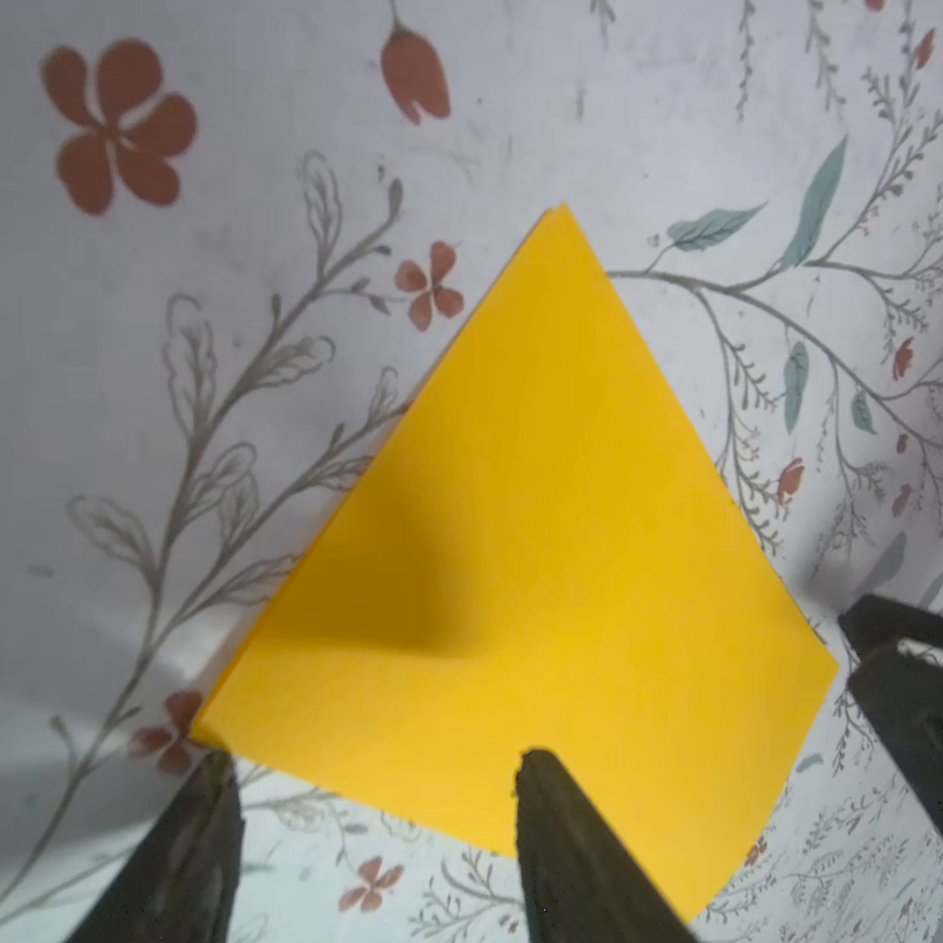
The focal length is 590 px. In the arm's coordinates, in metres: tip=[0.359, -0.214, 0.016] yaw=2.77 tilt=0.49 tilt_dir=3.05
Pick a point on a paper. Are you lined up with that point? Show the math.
Paper: pixel (535, 591)
Where the gripper would land: (341, 725)
Error right in the image ≈ 0.044 m
Error up in the image ≈ 0.013 m
Image right, in the arm's axes = (cos(yaw), sin(yaw)) = (cos(2.77), sin(2.77)) = (-0.932, 0.363)
Image up, in the arm's axes = (-sin(yaw), cos(yaw)) = (-0.363, -0.932)
Move = error right · image right + error up · image up = 0.044 · (-0.932, 0.363) + 0.013 · (-0.363, -0.932) = (-0.046, 0.004) m
New position = tip + move = (0.359, -0.214) + (-0.046, 0.004) = (0.313, -0.210) m
Distance to move = √((-0.046)² + 0.004²) = 0.046 m
Lined up (within 0.02 m)? 0.046 ≥ 0.02, so no
